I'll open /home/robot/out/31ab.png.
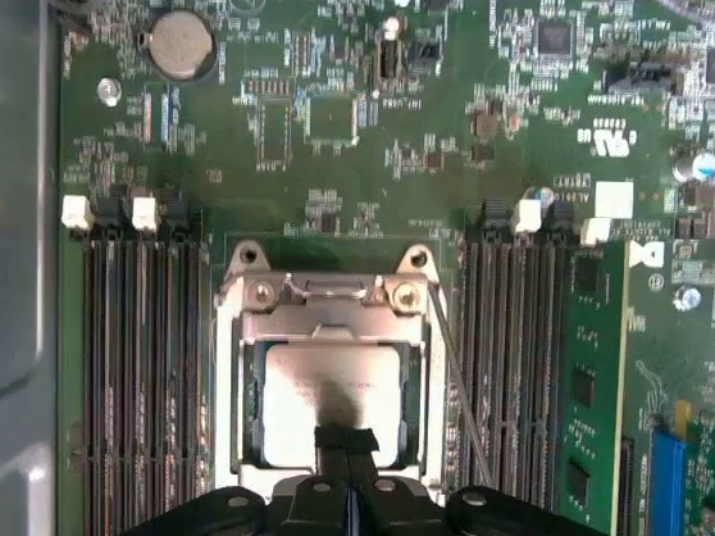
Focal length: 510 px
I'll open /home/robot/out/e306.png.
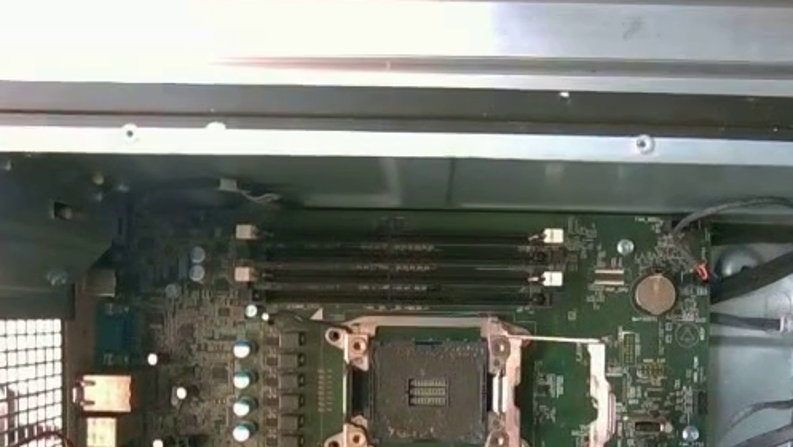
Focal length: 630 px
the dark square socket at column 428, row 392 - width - 6 cm
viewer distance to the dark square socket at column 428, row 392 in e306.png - 32 cm
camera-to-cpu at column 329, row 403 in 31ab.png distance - 16 cm
